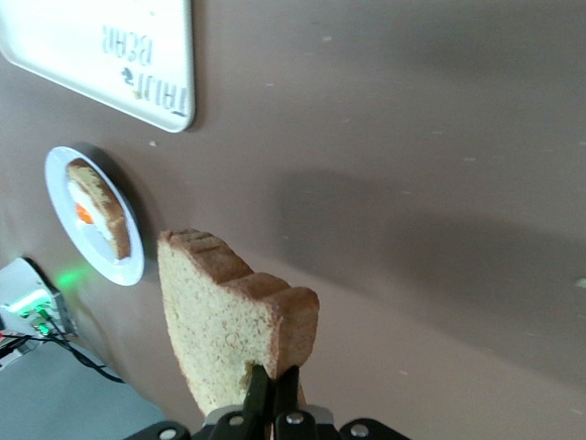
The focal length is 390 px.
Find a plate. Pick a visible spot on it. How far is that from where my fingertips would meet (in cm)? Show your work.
Where the fingertips would meet: pixel (276, 385), depth ≈ 16.4 cm
Plate: pixel (125, 271), depth ≈ 59.8 cm
Ahead = object depth − fingertip depth = 59.8 − 16.4 = 43.4 cm
Right of the fingertips ≈ -26.0 cm
Down from the fingertips ≈ -1.6 cm
Straight-line distance = √(ahead² + right² + down²) = √(43.4² + (-26.0)² + (-1.6)²) = 50.6 cm
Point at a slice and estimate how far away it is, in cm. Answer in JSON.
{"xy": [235, 318], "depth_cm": 15.6}
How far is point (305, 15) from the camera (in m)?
0.288
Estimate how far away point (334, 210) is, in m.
0.353
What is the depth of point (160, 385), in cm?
81.8
